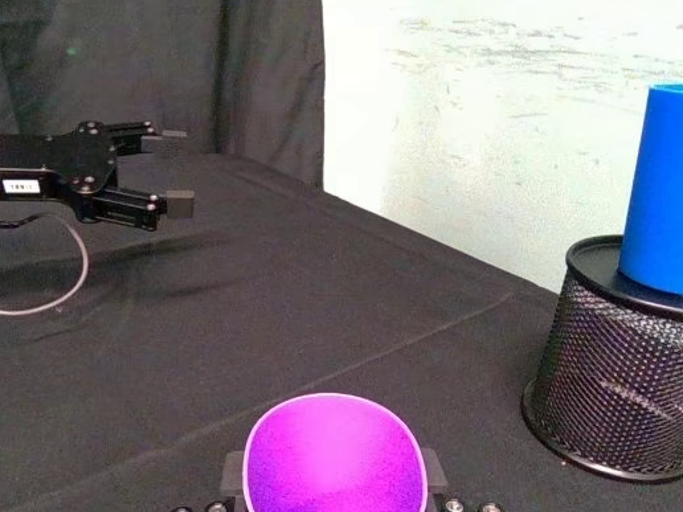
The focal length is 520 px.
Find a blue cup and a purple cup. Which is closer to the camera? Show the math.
Blue cup: at (669, 254), depth ~ 22.3 cm
Purple cup: at (334, 463), depth ~ 17.2 cm
Compare the depths: 17.2 < 22.3
Closer: purple cup
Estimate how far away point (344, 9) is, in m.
0.98
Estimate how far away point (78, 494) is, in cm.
25.0
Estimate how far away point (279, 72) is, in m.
0.86
